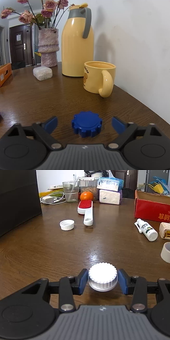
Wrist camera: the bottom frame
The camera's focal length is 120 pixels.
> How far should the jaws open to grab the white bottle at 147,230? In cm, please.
The white bottle at 147,230 is roughly 3 centimetres across.
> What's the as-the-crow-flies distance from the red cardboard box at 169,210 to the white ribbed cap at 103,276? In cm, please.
The direct distance between the red cardboard box at 169,210 and the white ribbed cap at 103,276 works out to 36 centimetres.
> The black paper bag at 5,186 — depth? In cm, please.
Along the camera's viewing axis, the black paper bag at 5,186 is 27 centimetres out.
